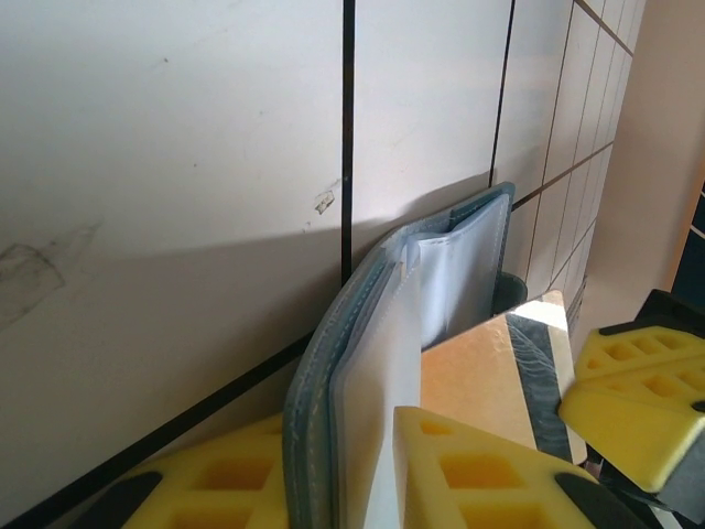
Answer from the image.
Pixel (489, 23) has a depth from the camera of 13.9 centimetres.
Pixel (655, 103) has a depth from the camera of 56.1 centimetres.
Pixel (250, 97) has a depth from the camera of 6.8 centimetres.
